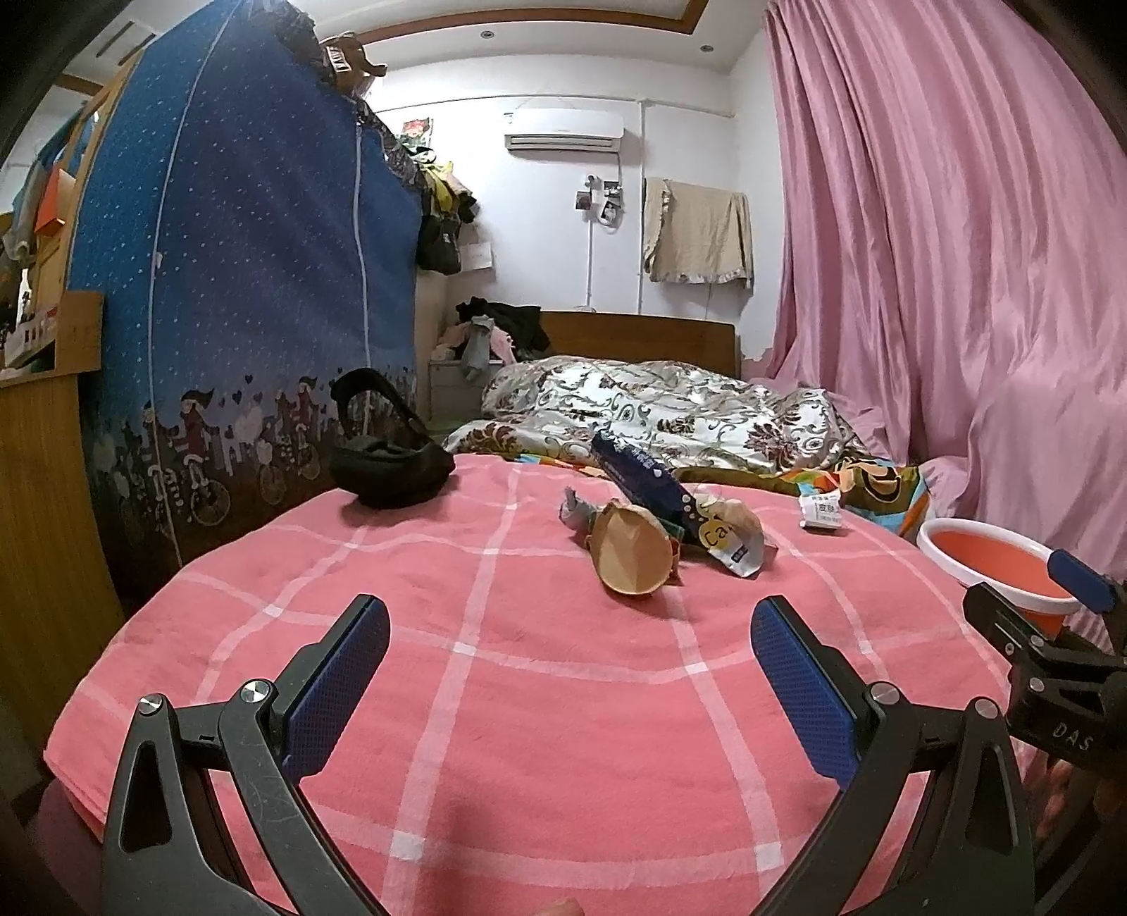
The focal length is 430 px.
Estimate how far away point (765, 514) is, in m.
0.362
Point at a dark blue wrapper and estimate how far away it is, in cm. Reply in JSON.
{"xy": [637, 475], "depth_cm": 30.4}
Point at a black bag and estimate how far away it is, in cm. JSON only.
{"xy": [391, 461], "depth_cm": 31.6}
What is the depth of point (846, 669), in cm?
7.1
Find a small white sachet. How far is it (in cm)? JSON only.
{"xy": [820, 512], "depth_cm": 32.6}
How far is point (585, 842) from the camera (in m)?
0.092
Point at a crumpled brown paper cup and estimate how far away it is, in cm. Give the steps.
Pixel: (630, 556)
Opposite edges: (617, 593), (644, 509)
Apparent span = √((644 − 617)² + (593 − 509)²) = 88 px
True span ≈ 4.8 cm
Distance from the camera = focal length × true span ÷ apparent span = 430 × 4.8 ÷ 88 = 23.5 cm
